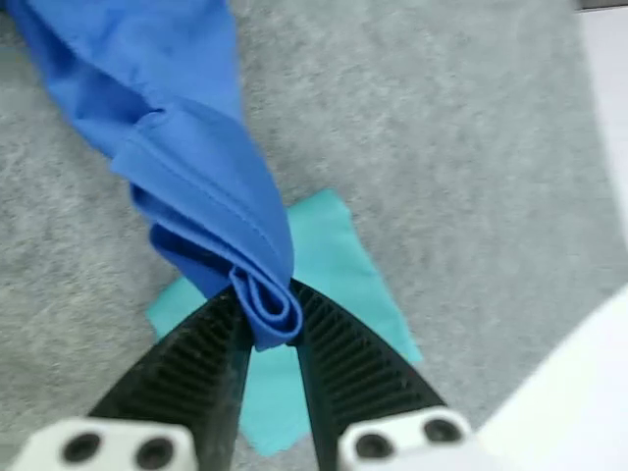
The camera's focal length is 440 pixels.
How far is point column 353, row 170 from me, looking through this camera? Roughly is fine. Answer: 0.32 m
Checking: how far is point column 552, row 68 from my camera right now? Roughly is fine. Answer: 0.36 m
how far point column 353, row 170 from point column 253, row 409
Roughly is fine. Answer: 0.18 m
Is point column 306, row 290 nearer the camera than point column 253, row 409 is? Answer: Yes
